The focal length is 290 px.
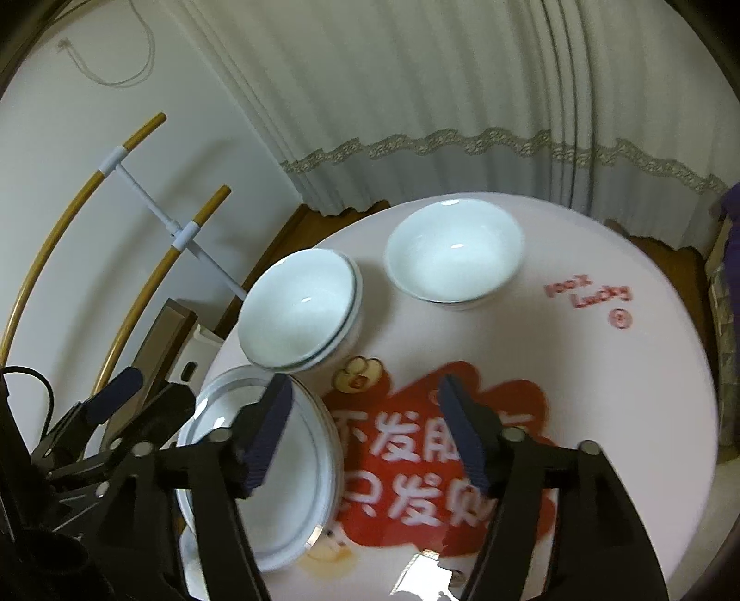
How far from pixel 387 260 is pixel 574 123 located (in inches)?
34.32

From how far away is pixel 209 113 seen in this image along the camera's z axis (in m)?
1.064

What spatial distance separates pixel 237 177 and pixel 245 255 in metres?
0.445

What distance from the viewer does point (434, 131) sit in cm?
92.2

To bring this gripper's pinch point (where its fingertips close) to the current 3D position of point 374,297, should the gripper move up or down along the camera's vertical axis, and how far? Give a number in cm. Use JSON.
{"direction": "up", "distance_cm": 4.5}

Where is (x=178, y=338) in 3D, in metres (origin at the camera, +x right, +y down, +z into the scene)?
(-0.714, 0.123, 0.929)

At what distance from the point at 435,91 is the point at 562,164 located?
0.500 metres

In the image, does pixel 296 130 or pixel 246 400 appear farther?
pixel 296 130

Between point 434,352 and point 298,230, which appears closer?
point 434,352

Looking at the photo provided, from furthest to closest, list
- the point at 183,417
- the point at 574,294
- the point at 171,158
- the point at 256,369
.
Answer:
the point at 171,158 → the point at 256,369 → the point at 574,294 → the point at 183,417

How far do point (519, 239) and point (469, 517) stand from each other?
0.206 m

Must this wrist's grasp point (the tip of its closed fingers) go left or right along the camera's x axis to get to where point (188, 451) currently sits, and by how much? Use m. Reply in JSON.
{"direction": "left", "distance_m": 0.054}

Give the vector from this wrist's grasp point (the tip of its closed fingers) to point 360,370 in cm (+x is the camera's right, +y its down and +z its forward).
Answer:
(-0.5, 2.1, 12.7)

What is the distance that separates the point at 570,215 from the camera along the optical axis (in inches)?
9.58

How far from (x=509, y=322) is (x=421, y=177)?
108.5cm

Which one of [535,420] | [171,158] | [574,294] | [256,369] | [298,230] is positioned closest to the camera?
[535,420]

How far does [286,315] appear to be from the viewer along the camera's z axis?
0.277 metres

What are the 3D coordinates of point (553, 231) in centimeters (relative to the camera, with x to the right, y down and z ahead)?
(19.9, -7.8, 24.5)

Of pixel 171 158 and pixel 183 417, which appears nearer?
pixel 183 417

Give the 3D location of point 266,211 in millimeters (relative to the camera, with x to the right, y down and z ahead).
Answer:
(-565, -550, 1533)

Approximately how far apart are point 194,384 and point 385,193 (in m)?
1.237

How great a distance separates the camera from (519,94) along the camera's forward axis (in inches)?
23.99

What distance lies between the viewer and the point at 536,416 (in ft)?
0.564

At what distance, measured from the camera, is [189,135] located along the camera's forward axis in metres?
1.033

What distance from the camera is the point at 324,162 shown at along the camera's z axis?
1.247 meters

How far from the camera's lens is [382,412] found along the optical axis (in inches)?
8.88

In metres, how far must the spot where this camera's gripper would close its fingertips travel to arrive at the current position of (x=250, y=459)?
0.069
